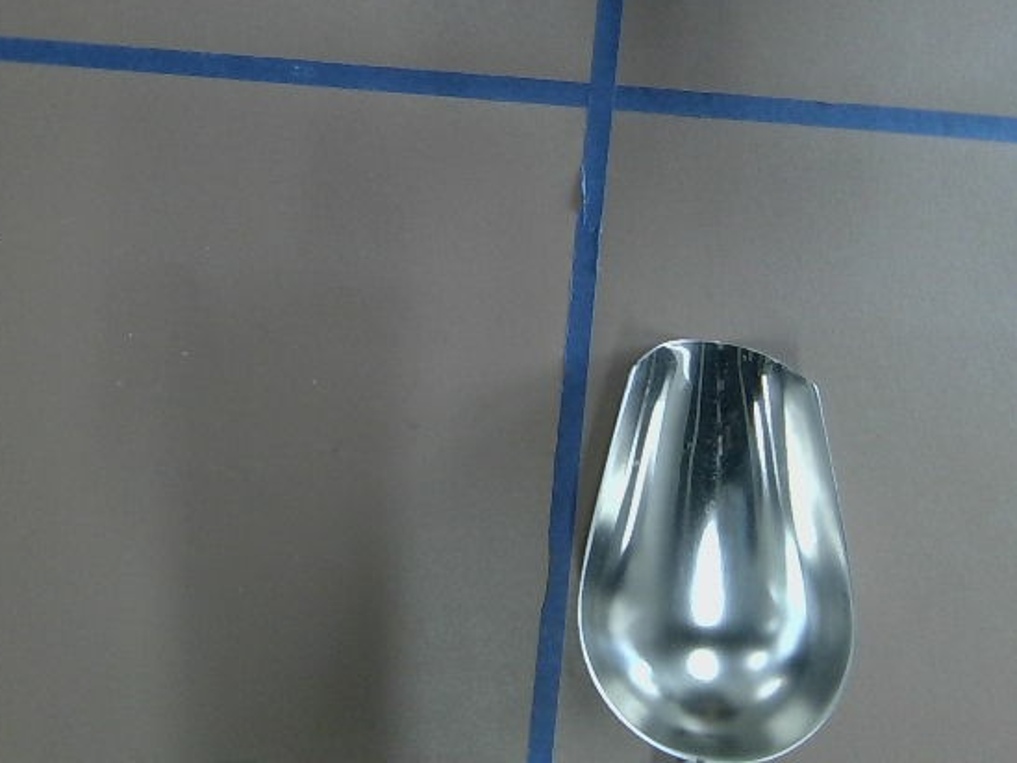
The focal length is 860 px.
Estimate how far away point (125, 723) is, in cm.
35.1
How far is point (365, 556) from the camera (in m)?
0.349
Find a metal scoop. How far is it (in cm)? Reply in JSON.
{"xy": [715, 619], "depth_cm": 32.0}
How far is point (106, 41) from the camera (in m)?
0.350
